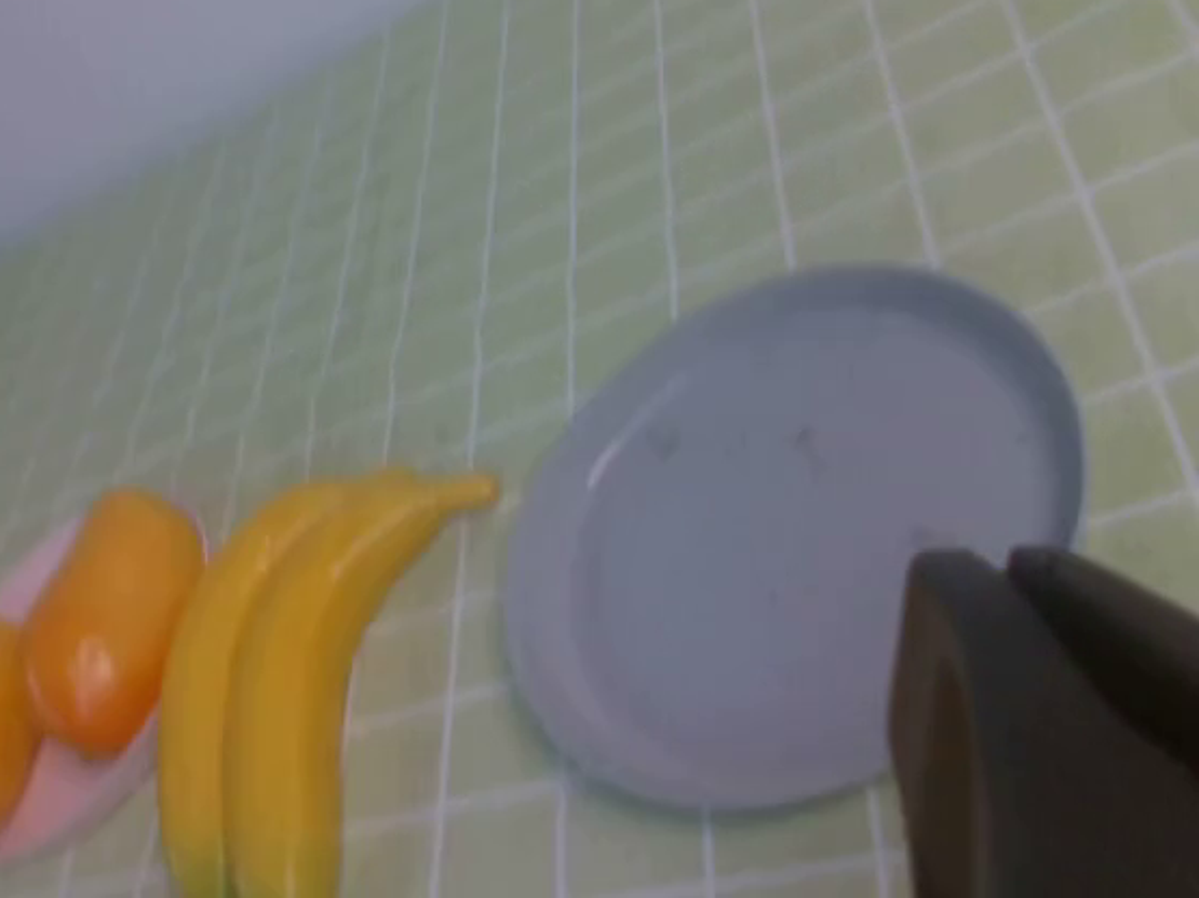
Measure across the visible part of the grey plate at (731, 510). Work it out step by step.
Actual size ≈ 19.0 cm
Edge pixels: (584, 770), (976, 293)
Apparent size = √((976 − 584)² + (770 − 293)²) = 617 px
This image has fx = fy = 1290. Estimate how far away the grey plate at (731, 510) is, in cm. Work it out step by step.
Depth = focal length × actual size / apparent size = 1290 × 19.0 / 617 = 39.7 cm
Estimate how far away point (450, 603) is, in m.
0.462
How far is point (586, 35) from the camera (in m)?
0.699
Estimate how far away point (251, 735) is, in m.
0.434
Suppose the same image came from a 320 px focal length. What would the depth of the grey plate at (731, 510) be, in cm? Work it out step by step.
Depth = focal length × actual size / apparent size = 320 × 19.0 / 617 = 9.9 cm
